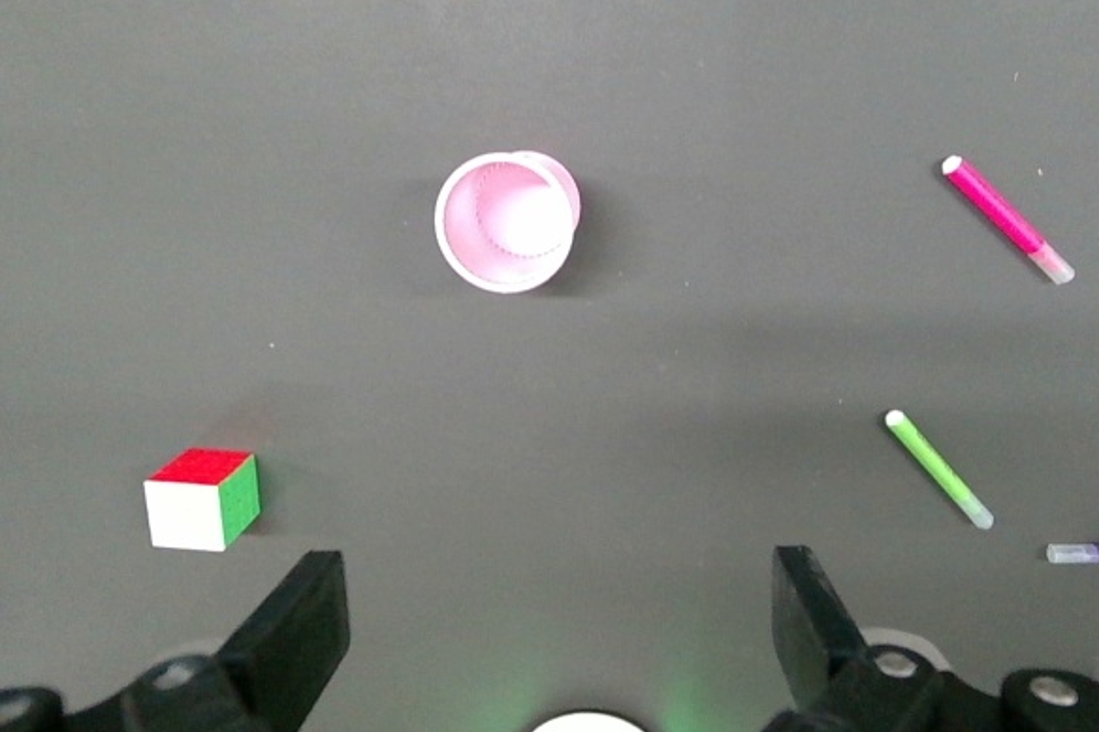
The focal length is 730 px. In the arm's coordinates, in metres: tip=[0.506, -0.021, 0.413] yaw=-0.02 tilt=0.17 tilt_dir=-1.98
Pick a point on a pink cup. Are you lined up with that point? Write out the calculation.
Pink cup: pixel (507, 222)
Where the gripper would land: (628, 270)
Offset right in the image: about -0.091 m
Offset up in the image: about 0.039 m
Image right, in the arm's axes = (cos(yaw), sin(yaw)) = (cos(-0.02), sin(-0.02)) = (1.000, -0.020)
Image up, in the arm's axes = (-sin(yaw), cos(yaw)) = (0.020, 1.000)
Move = offset right * image right + offset up * image up = -0.091 * (1.000, -0.020) + 0.039 * (0.020, 1.000) = (-0.090, 0.041) m
New position = tip + move = (0.506, -0.021) + (-0.090, 0.041) = (0.416, 0.020) m
Distance to move = sqrt((-0.090)^2 + 0.041^2) = 0.099 m
Lined up (within 0.02 m)? 0.099 >= 0.02, so no
